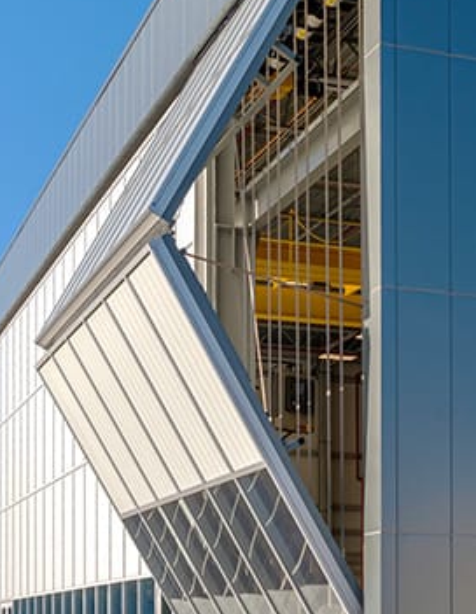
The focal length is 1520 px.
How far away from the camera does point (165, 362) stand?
19459 millimetres

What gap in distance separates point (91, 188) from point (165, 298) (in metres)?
14.6

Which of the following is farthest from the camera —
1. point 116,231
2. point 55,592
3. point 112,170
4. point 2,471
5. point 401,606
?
point 2,471

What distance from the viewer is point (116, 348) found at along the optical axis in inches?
827

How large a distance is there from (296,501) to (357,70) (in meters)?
7.92

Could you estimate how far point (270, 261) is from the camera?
2390 centimetres

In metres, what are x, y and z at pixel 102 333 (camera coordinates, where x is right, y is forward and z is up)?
(-1.89, 21.19, -0.37)

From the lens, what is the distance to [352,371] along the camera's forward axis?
3318cm

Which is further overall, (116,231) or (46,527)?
(46,527)

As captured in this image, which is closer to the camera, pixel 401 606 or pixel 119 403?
pixel 401 606

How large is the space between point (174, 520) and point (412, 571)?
623 centimetres

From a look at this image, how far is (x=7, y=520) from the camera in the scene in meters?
44.1

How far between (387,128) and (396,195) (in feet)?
2.52

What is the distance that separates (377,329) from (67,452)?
19.0 metres

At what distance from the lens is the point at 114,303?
20.0 m

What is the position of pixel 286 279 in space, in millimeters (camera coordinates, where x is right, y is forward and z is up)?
(846, 26741, 493)

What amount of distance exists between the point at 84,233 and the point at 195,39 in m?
10.0

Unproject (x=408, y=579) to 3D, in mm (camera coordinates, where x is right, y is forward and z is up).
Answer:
(1872, 16746, -2995)

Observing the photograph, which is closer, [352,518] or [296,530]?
[296,530]

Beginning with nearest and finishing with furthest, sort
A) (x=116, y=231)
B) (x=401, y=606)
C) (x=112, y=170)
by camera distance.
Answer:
(x=401, y=606) < (x=116, y=231) < (x=112, y=170)

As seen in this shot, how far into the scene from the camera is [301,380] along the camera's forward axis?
105ft

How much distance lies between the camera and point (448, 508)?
17114mm

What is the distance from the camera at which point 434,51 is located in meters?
17.8
